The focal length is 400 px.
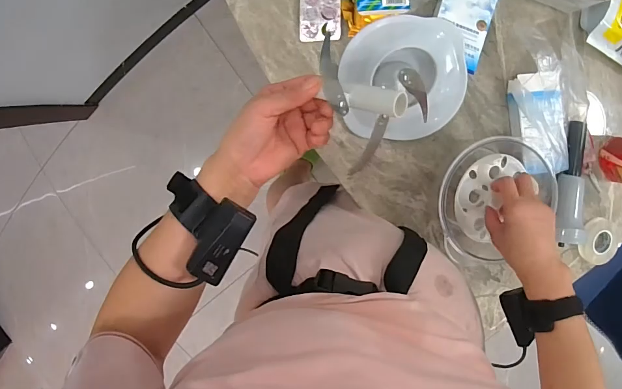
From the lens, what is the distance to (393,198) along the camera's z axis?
1.749 feet

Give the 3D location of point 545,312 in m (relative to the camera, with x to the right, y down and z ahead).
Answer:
(0.241, 0.124, 0.353)

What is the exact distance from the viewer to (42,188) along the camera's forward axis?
1.252 m

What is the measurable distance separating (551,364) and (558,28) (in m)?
0.474

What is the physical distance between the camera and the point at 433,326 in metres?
0.319

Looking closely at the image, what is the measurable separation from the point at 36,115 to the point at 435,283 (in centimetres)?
133.3

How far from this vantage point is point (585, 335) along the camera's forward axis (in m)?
0.324

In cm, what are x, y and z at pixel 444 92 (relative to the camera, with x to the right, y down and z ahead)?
(16.1, -13.0, 47.0)

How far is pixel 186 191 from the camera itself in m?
0.356

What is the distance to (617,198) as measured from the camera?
523 mm

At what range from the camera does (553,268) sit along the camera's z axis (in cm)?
37.1

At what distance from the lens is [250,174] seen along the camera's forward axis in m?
0.355

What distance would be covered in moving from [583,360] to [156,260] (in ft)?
1.407

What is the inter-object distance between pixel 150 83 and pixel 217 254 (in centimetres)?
105.1

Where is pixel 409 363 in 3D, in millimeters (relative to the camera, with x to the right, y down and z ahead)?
(65, 118, 255)

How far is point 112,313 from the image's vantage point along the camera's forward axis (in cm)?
32.8
